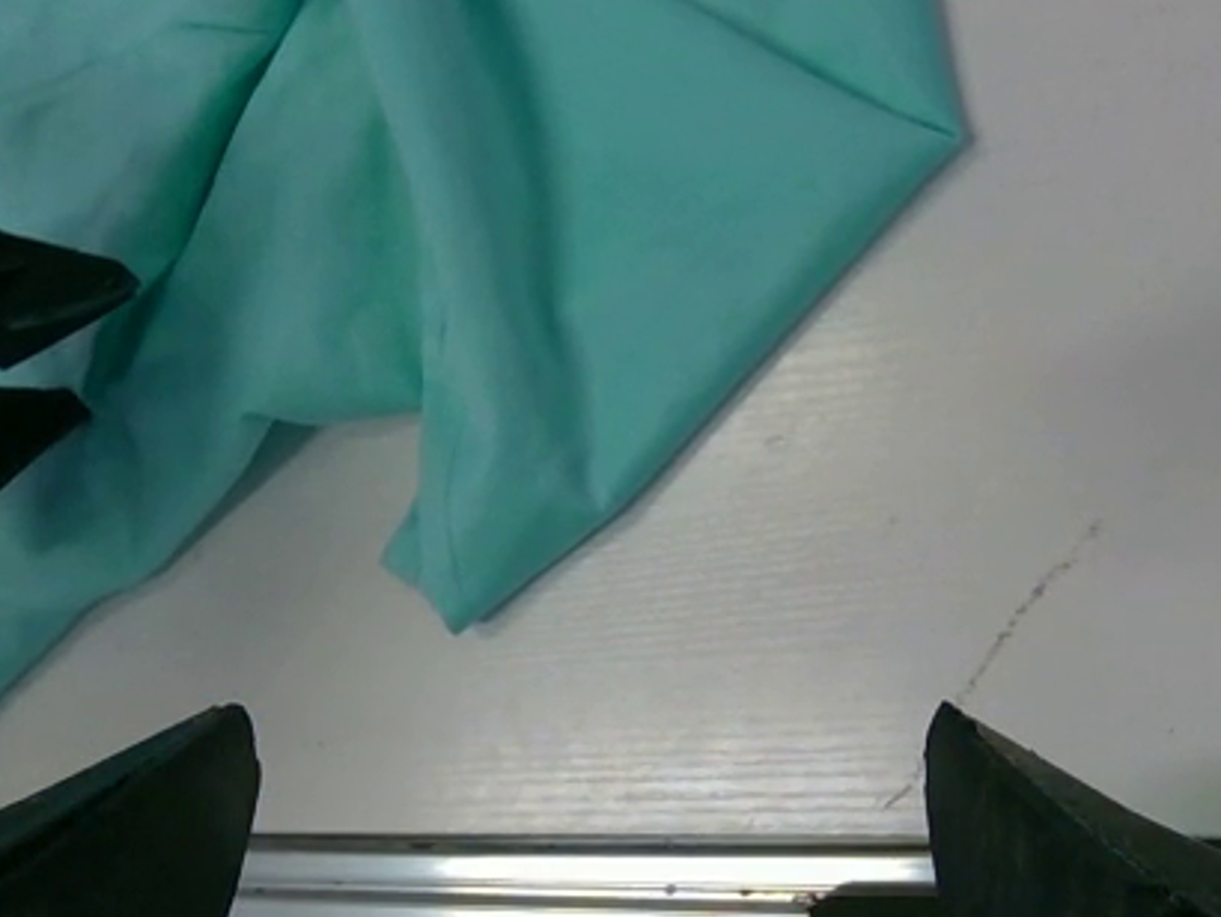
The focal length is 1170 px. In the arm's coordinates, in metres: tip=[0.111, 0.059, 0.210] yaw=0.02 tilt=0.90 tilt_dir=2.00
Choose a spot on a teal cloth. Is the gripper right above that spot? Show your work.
Teal cloth: pixel (498, 159)
Going straight down, the gripper lands at: (947, 611)
Offset right in the image: about -0.143 m
Offset up in the image: about 0.142 m
Image right, in the arm's axes = (cos(yaw), sin(yaw)) = (cos(0.02), sin(0.02)) = (1.000, 0.020)
Image up, in the arm's axes = (-sin(yaw), cos(yaw)) = (-0.020, 1.000)
Move = offset right * image right + offset up * image up = -0.143 * (1.000, 0.020) + 0.142 * (-0.020, 1.000) = (-0.146, 0.139) m
New position = tip + move = (0.111, 0.059) + (-0.146, 0.139) = (-0.035, 0.198) m
Distance to move = sqrt((-0.146)^2 + 0.139^2) = 0.202 m
Lined up (within 0.02 m)? 0.202 >= 0.02, so no
